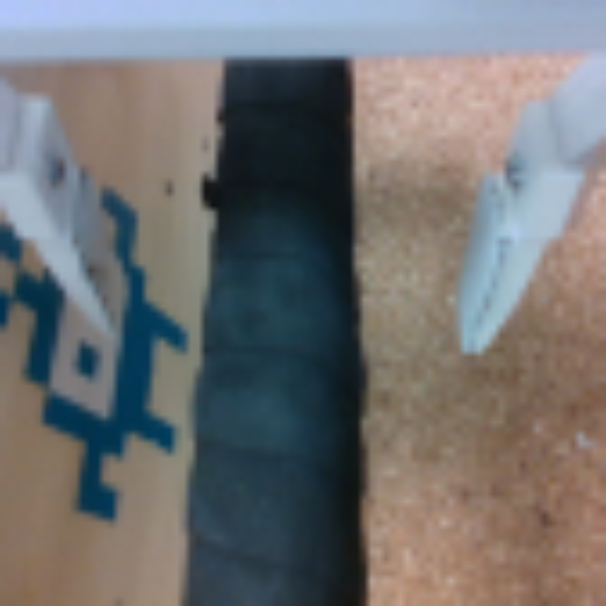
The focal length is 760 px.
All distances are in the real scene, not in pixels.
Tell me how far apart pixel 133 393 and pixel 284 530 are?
0.322 feet

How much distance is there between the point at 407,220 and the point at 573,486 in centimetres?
11.8

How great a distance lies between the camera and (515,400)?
0.264m

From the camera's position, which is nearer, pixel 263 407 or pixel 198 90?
pixel 263 407

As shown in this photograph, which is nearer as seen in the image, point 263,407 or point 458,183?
point 263,407

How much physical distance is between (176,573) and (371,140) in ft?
0.634

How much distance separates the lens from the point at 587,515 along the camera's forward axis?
9.47 inches

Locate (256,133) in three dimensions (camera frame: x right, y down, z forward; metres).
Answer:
(-0.010, -0.032, 0.140)

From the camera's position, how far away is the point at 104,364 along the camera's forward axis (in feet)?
0.650

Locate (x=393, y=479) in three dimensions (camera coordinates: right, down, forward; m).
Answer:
(0.029, 0.062, 0.266)

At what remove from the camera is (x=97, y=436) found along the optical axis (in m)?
0.191

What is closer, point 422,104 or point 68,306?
point 68,306

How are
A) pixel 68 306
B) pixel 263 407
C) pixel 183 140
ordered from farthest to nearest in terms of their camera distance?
pixel 183 140
pixel 68 306
pixel 263 407

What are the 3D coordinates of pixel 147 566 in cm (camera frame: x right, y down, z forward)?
(-4.3, 6.9, 20.1)

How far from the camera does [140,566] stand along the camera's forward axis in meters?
0.198

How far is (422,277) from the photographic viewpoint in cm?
29.4

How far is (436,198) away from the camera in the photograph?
0.303 meters

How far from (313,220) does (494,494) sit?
0.511 ft

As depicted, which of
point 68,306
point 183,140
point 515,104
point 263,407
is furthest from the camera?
point 515,104

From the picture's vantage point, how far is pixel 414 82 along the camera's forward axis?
0.329 meters

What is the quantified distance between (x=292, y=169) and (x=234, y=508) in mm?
59

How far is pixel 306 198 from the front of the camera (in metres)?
0.134

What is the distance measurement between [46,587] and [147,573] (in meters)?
0.039
